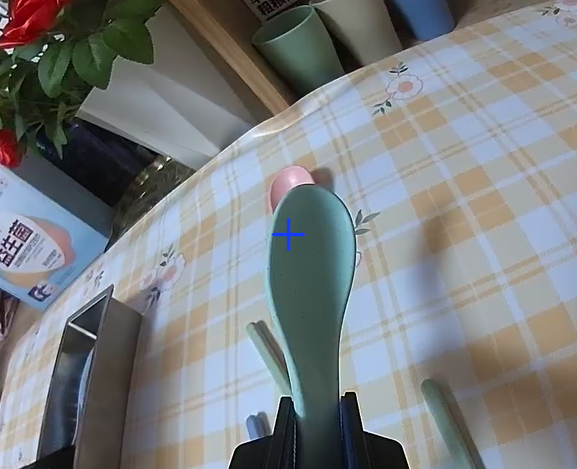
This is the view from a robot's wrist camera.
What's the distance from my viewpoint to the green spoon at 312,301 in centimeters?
About 12.7 cm
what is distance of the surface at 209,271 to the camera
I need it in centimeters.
About 31.3 cm
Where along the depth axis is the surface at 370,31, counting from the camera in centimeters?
About 37.3 cm
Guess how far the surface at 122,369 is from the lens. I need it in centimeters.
About 29.2 cm
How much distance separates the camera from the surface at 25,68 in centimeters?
About 27.1 cm
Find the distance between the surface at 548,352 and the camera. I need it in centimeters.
About 13.3 cm
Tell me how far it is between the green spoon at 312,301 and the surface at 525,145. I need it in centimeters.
About 17.4 cm
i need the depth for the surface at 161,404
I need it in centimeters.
About 25.3 cm
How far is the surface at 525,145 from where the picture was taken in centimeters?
About 20.5 cm
